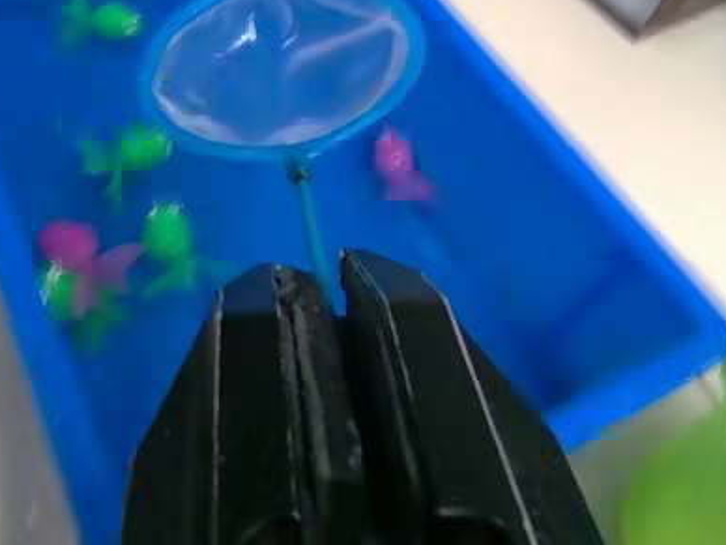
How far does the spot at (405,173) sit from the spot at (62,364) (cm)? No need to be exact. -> Straight line: 18 cm.
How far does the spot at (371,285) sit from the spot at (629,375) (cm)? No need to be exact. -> Straight line: 15 cm.
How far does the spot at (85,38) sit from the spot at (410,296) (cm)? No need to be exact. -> Straight line: 30 cm.
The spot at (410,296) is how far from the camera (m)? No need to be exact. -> 0.08 m or so.
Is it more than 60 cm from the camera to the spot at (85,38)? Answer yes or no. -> no
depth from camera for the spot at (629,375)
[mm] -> 213 mm or so.
